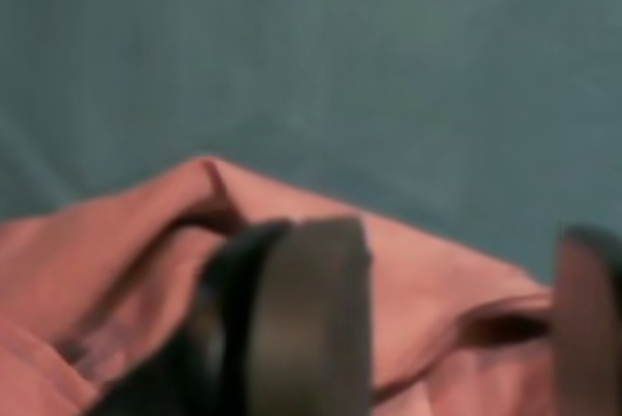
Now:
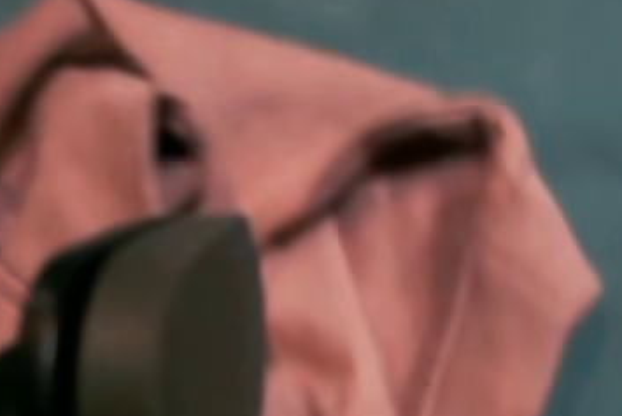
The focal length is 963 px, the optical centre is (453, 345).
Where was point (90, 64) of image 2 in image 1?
[211, 227]
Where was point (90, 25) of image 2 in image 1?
[214, 195]
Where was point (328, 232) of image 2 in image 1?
[419, 396]
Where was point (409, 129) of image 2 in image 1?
[499, 308]
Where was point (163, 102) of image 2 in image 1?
hidden
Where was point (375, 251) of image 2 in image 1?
out of view
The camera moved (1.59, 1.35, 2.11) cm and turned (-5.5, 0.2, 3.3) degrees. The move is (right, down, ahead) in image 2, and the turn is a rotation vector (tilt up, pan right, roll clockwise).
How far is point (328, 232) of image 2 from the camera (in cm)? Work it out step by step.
Match in image 1: (419, 396)
Lens distortion: small
With the camera's turn undone = (419, 396) rotated by (5.5, -0.2, -3.3) degrees = (416, 306)
Disparity in x = 416 − 328 = 88 px
Pixels from centre = 416 − 453 = -37 px
Depth = (focal length × move right − pixels from centre × move ahead) / disparity = (963 × 1.59 − (-37) × 2.11) / 88 = (1531.17 − (-78.07)) / 88 = 1609.24 / 88 = 18.3 cm
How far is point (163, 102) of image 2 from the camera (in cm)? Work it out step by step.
Match in image 1: hidden, so can't triangulate
Depth by eye ≈ 17.7 cm
